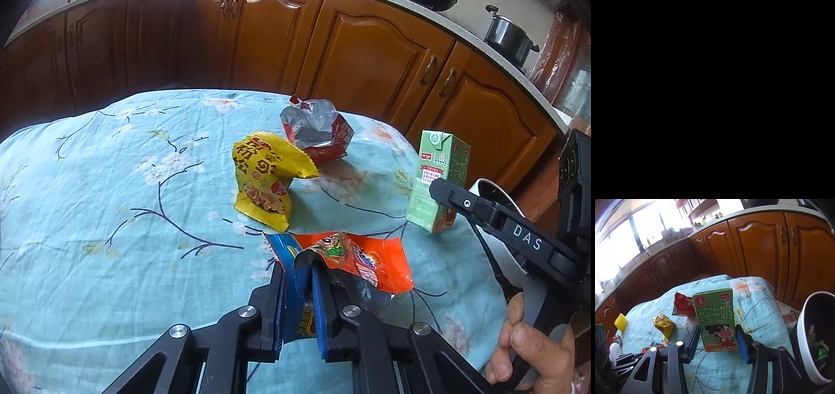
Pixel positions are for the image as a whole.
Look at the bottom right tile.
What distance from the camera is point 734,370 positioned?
0.354ft

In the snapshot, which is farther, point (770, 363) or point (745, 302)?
point (745, 302)

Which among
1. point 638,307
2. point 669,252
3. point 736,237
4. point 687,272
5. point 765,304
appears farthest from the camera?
point 687,272

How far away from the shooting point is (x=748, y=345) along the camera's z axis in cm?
7.3

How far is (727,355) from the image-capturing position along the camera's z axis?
0.429 feet

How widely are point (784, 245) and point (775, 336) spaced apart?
55.2cm

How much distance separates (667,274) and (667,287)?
0.214 meters

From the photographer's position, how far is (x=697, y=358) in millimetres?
141

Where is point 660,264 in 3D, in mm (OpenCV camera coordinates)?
(-839, -567, 1113)

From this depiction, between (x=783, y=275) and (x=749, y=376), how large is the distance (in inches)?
25.83

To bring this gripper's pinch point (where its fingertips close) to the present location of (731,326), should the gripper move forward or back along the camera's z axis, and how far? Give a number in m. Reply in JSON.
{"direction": "back", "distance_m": 0.023}

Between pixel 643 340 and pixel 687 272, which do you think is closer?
pixel 643 340

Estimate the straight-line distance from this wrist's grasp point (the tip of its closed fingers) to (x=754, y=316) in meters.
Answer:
0.082

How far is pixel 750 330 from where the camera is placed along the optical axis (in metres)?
0.150

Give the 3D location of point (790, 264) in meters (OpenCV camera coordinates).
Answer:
(0.466, -0.237, 0.415)

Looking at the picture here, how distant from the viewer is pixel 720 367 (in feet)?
0.389

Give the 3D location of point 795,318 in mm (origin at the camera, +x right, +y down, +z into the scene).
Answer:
(420, 89, 356)

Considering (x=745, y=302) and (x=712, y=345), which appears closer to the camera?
(x=712, y=345)

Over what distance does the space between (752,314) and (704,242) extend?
3.663ft

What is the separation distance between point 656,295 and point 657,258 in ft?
1.887

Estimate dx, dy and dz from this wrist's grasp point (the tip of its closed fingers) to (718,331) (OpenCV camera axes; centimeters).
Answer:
(0.1, -0.1, -2.1)

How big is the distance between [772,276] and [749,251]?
0.853 ft

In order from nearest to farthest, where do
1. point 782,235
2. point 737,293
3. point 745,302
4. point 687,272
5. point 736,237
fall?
point 745,302 → point 737,293 → point 782,235 → point 736,237 → point 687,272

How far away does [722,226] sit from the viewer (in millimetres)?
610

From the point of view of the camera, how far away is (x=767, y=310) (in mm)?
164

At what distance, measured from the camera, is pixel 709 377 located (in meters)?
0.109

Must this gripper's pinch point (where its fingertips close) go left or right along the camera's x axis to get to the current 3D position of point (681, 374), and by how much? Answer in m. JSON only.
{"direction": "left", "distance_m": 0.024}
